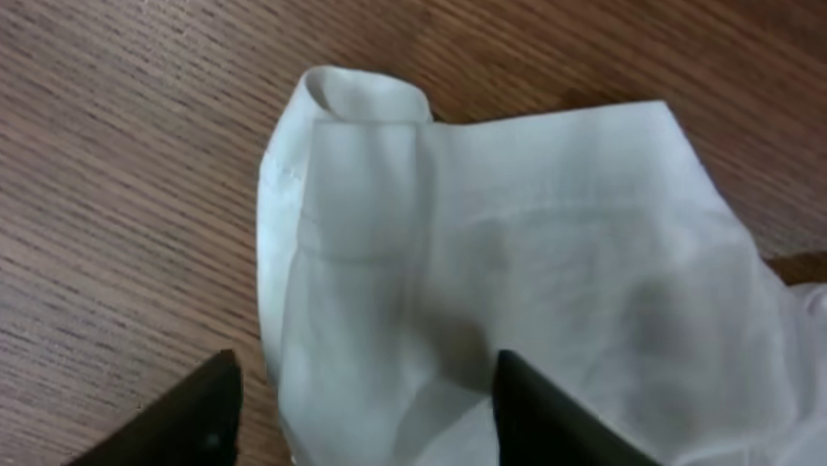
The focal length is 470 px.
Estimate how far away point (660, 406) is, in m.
0.115
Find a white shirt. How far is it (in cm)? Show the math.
Location: (486, 237)
Edge pixels: (257, 265), (766, 265)
Size in pixels = 766 − 257 = 509 px
Physical size ≈ 12.3 cm
Distance = focal length × physical size / size in pixels = 470 × 12.3 / 509 = 11.4 cm
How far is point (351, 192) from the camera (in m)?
0.102
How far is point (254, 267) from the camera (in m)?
0.111
